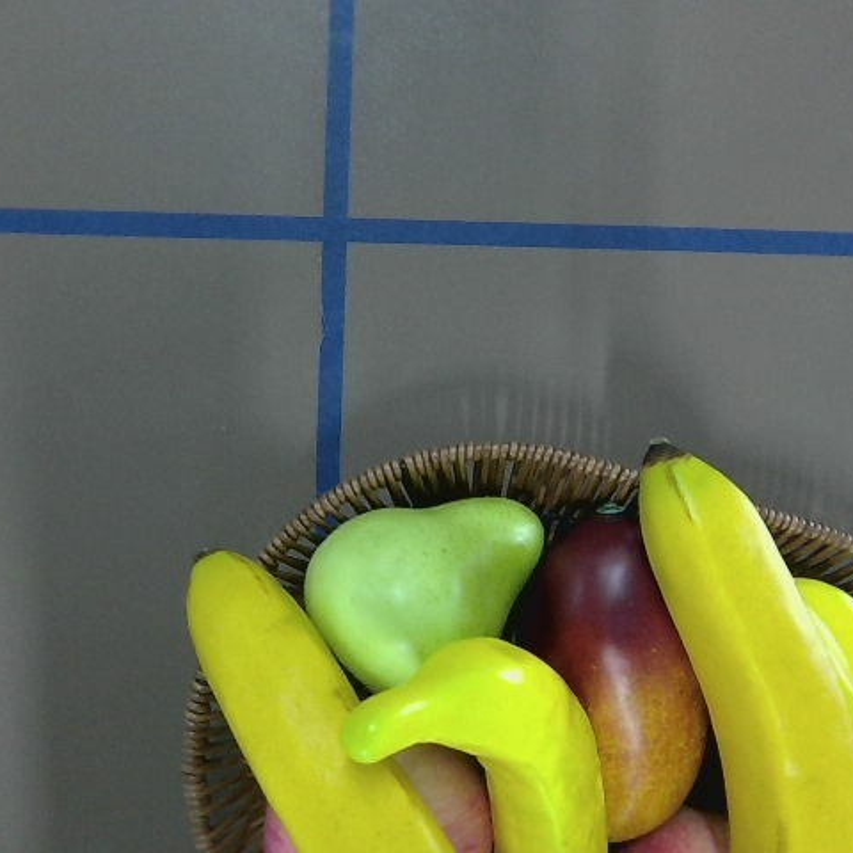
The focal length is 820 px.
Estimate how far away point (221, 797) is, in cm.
29.6
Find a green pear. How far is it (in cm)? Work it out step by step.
Location: (414, 576)
Opposite edges: (319, 630), (538, 518)
Span in the image = √((538 − 319)² + (630 − 518)²) = 246 px
Real span ≈ 7.8 cm
Depth = focal length × real span ÷ span in the image = 820 × 7.8 ÷ 246 = 26.0 cm
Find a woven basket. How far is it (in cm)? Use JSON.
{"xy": [441, 470], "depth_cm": 27.9}
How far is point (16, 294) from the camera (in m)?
0.329
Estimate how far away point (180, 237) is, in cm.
33.0
